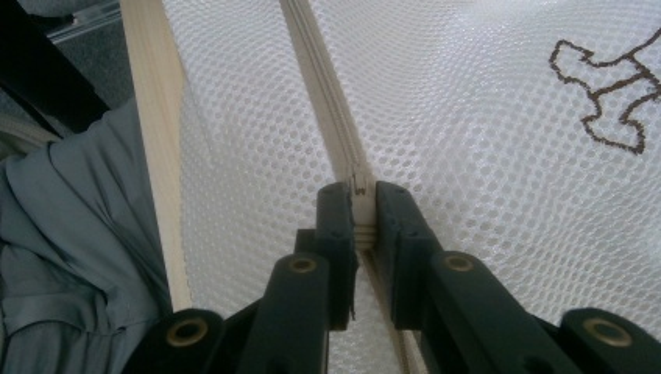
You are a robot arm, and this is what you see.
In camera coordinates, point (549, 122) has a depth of 11.5 centimetres.
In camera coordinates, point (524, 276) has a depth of 10.1 centimetres.
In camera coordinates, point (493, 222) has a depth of 11.2 centimetres.
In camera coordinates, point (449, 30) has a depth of 16.5 centimetres.
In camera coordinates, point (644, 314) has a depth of 11.5 centimetres.
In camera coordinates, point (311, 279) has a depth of 6.4 centimetres.
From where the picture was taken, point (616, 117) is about 11.1 centimetres away.
